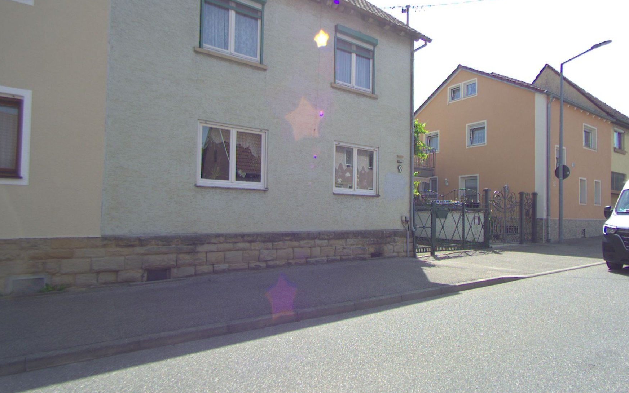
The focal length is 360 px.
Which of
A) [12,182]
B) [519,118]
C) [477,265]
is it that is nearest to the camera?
[12,182]

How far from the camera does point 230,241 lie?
7505mm

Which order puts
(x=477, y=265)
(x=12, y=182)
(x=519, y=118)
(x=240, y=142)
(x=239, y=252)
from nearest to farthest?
(x=12, y=182) < (x=239, y=252) < (x=240, y=142) < (x=477, y=265) < (x=519, y=118)

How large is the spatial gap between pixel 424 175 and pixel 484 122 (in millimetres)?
3707

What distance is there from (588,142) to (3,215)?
23617 mm

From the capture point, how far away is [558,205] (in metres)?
15.2

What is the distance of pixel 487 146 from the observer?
17.3 m

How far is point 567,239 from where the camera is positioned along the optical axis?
15420 mm

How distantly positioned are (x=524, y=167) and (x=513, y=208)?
181 centimetres

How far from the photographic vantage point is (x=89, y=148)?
6.15 m

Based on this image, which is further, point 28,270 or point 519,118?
point 519,118

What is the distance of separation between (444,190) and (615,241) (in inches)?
398

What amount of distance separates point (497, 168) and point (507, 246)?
4.99 metres

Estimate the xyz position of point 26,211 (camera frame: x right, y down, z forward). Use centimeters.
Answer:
(-463, 23, 561)

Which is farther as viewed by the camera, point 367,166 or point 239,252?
point 367,166

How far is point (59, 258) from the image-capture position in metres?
5.78

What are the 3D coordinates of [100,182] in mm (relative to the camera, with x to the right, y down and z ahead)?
(-3794, -239, 6219)

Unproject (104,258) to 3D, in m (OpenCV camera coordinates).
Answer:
(-3.71, 1.05, 6.18)

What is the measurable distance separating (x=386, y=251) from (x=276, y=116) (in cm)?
479

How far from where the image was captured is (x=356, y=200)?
964 cm

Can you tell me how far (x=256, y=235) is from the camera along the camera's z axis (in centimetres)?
787

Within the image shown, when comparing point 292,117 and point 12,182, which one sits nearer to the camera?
point 12,182

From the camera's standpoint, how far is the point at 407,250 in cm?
1069
